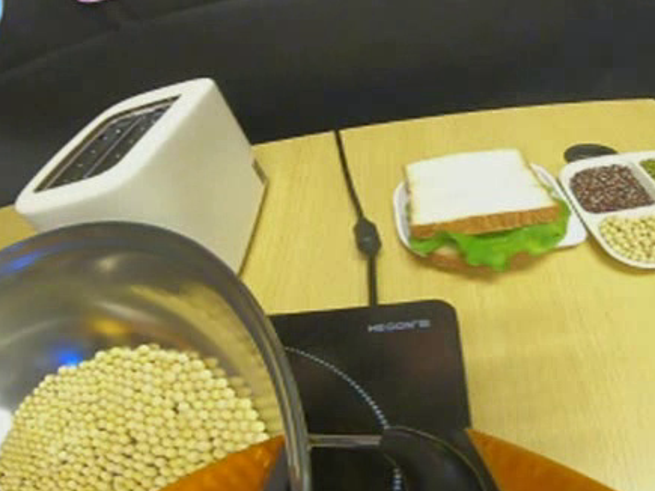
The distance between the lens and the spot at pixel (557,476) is 9.0 cm.
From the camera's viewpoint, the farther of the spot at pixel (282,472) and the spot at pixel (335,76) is the spot at pixel (335,76).
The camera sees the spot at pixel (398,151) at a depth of 46.0 cm.
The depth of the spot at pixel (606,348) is 23.3 cm.
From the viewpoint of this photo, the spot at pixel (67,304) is 21.9 cm away.
